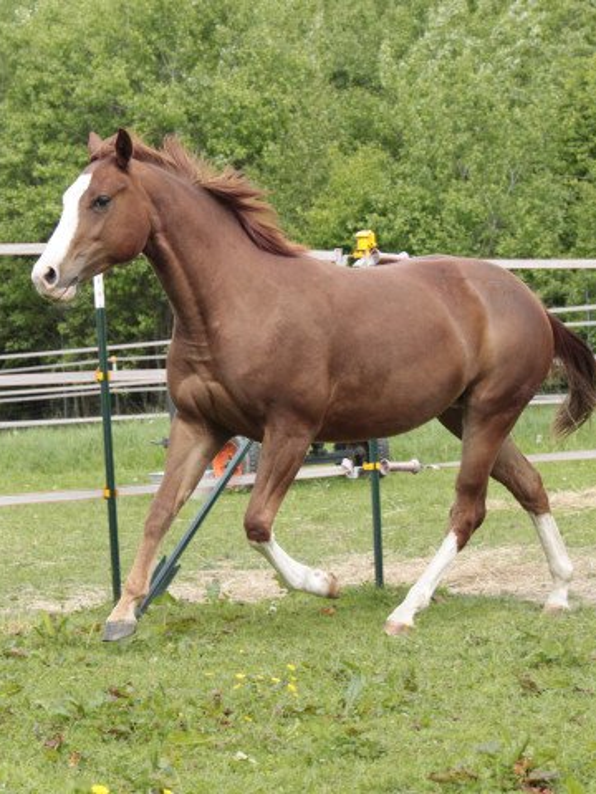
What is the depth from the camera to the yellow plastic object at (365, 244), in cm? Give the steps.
Edge pixels: (365, 229), (365, 257)
Physical span across the line of sight ≈ 15.1 cm
Apparent span = 257 - 229 = 28 px
Focal length ≈ 1390 px
Depth = focal length × physical span / apparent span = 1390 × 15.1 / 28 = 749.6 cm
